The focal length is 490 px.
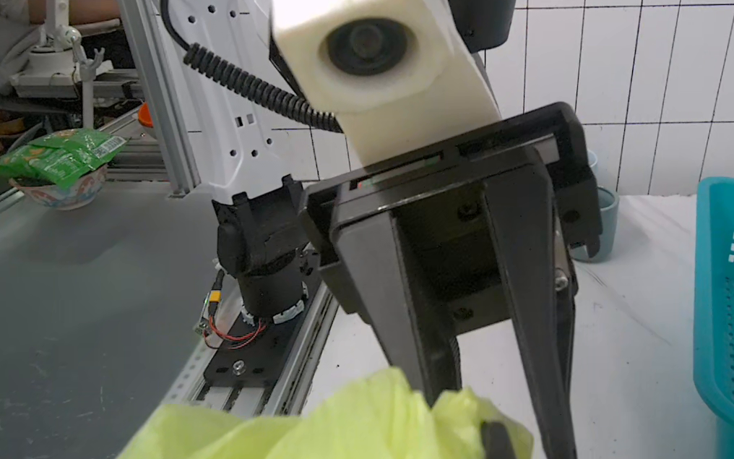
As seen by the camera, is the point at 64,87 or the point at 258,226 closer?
the point at 258,226

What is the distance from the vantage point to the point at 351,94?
11.7 cm

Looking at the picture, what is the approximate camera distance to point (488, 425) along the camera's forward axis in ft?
0.24

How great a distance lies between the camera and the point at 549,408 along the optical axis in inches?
4.35

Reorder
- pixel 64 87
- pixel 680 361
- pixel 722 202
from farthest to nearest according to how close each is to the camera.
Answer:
1. pixel 64 87
2. pixel 722 202
3. pixel 680 361

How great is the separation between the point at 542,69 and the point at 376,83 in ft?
2.11

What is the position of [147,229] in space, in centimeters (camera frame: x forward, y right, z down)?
(76.8, -29.5, -0.6)

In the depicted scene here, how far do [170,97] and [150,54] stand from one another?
0.200 feet

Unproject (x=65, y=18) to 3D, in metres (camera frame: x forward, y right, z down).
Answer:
(1.273, -0.681, -0.468)

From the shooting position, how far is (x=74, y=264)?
0.72 meters

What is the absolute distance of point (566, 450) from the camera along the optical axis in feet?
0.35

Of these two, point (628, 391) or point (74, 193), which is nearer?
point (628, 391)

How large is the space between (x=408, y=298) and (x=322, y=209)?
59mm

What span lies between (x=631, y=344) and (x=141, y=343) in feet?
1.66

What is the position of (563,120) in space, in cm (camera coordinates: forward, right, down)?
(15.1, 6.6, -3.4)

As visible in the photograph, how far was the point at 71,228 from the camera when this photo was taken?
31.46 inches

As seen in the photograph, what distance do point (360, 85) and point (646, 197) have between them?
0.70 metres

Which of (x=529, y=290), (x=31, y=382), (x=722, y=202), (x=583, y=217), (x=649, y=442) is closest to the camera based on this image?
(x=529, y=290)

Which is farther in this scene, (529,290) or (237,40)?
(237,40)

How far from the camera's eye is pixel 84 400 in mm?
525

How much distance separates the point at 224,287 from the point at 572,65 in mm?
543

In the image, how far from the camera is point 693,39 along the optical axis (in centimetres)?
60.3

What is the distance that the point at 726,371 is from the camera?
0.41 m
